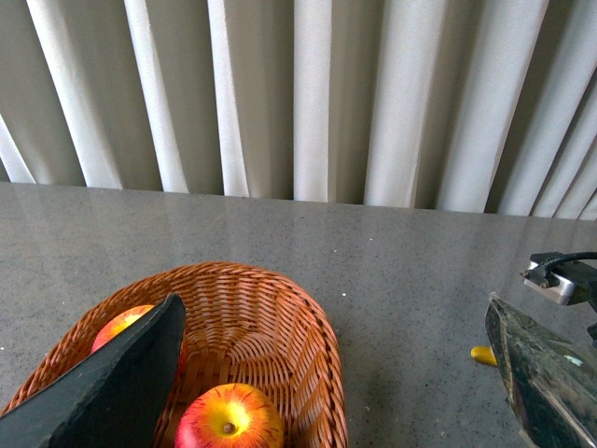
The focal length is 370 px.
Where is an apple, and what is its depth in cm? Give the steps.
Position in the image: (233, 415)
Edges: (183, 415), (279, 415)
Span in the image = 279 - 183 = 96 px
Physical span ≈ 6.4 cm
Depth = focal length * physical span / span in the image = 370 * 6.4 / 96 = 24.7 cm
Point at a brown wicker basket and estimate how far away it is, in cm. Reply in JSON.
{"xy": [256, 330], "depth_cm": 39.3}
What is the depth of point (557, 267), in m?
0.295
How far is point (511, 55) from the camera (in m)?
0.509
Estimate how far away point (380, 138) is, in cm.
60.9
